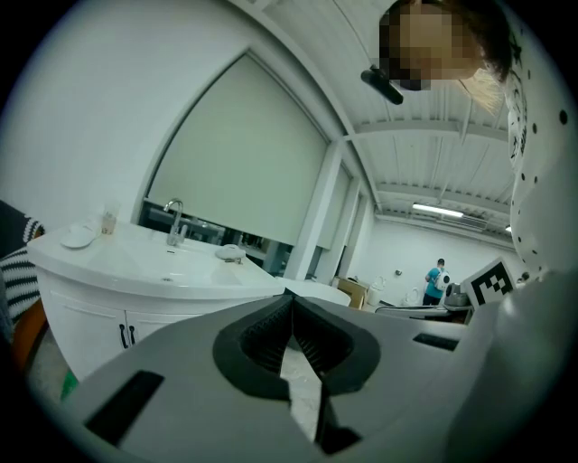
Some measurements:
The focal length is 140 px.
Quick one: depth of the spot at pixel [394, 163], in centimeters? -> 201.6 cm.
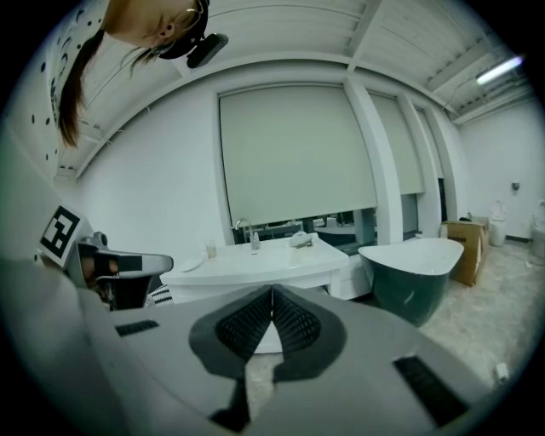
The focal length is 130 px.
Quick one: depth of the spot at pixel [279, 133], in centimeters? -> 115.3 cm.
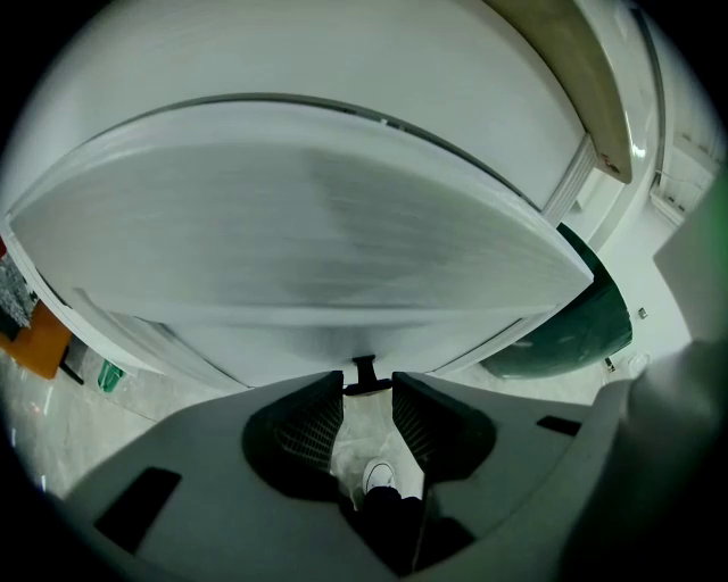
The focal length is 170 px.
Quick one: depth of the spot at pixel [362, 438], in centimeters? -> 39.2 cm.
